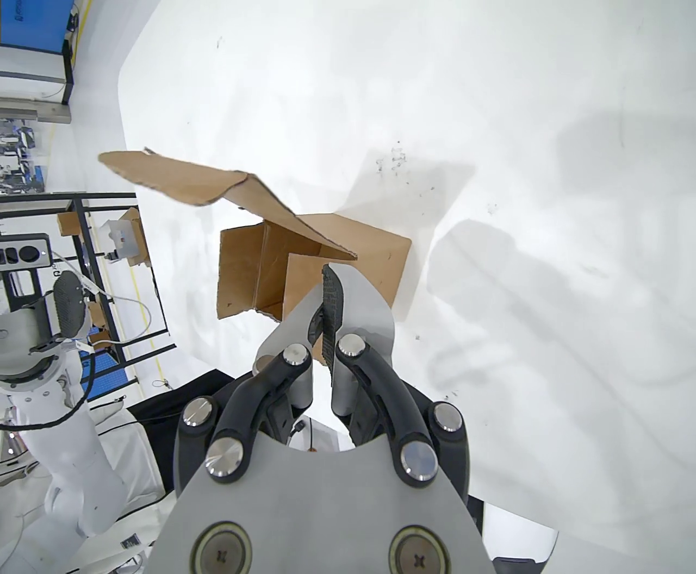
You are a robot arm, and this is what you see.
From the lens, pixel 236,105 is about 29 cm away.
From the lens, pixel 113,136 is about 208 cm away.
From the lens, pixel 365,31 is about 18 cm away.
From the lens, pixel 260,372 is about 8 cm away.
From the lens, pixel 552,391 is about 16 cm away.
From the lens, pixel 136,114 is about 46 cm away.
